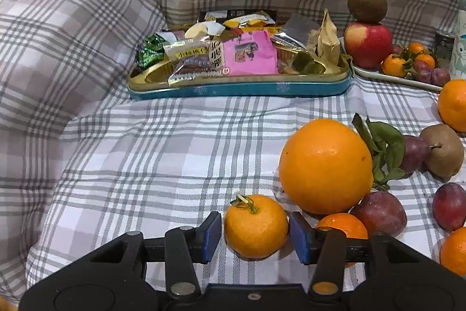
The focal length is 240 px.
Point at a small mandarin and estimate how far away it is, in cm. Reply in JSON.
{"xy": [256, 227], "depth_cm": 14.8}
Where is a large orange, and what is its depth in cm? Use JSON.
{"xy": [326, 165], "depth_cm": 14.6}
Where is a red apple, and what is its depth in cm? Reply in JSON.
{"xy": [368, 44], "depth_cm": 28.4}
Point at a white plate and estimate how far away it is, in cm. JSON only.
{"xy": [399, 79], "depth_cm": 29.1}
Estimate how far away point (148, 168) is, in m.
0.22
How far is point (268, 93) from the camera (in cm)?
27.8
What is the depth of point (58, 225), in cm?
17.4
